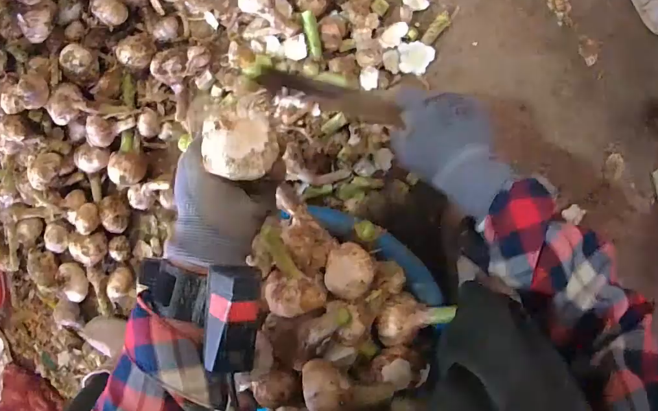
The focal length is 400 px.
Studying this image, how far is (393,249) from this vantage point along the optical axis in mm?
400

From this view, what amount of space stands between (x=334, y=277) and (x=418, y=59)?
0.28 m

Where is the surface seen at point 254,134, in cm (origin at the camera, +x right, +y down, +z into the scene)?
(-5.0, -4.8, 26.2)

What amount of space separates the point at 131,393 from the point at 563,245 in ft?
1.09

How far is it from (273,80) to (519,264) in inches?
9.37

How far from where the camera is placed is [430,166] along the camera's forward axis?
32.0 cm

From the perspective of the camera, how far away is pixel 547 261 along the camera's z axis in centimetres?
26.8

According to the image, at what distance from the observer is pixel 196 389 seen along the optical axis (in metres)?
0.23

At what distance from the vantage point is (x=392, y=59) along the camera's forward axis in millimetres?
449

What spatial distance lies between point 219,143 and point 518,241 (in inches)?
8.82

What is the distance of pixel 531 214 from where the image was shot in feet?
0.89

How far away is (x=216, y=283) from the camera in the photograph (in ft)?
0.74

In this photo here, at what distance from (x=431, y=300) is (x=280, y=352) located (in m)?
0.16

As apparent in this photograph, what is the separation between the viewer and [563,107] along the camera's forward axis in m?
0.45

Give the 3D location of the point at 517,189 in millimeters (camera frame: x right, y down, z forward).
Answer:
(147, -12, 285)

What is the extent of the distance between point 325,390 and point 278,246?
13.5 centimetres

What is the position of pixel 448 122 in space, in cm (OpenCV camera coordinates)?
(9.5, -6.4, 29.9)

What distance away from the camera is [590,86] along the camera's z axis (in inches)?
17.18
